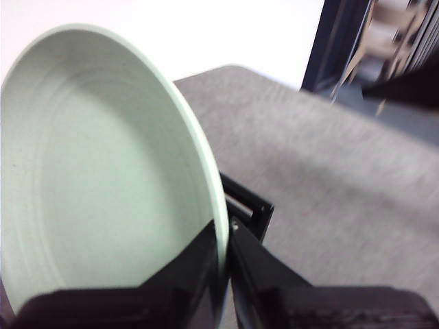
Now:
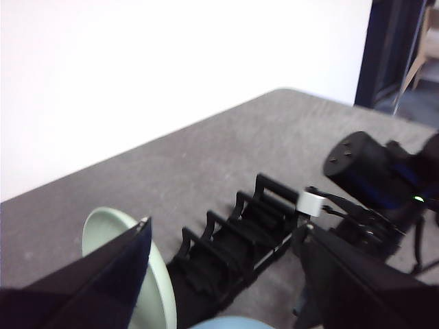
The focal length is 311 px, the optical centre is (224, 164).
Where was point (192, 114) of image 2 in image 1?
hidden
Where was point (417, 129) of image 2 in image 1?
[370, 124]
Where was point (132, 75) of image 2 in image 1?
[45, 23]
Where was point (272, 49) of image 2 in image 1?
[226, 18]
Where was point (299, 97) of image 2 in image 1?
[251, 78]
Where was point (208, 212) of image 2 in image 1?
hidden
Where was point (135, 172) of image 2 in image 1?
hidden
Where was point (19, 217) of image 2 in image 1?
out of view
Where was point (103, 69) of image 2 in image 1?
[2, 10]
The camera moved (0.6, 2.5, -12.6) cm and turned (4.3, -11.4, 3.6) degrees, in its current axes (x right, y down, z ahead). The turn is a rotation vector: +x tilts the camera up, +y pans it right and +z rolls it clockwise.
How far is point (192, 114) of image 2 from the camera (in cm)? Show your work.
Same point in image 1: hidden, so can't triangulate
Estimated depth ~ 98.7 cm
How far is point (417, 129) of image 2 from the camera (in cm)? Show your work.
Same point in image 1: (370, 124)
Lens distortion: small
Without the rotation = (370, 124) rotated by (-4.3, 11.4, -3.6) degrees = (450, 132)
Shift in x = 450 - 417 = 33 px
Pixels from centre = 450 - 224 = 226 px
Depth = (focal length * move right - pixels from centre * move ahead) / shift = (311 * 0.6 - 226 * (-12.6)) / 33 = (186.6 - (-2847.6)) / 33 = 3034.2 / 33 = 91.9 cm
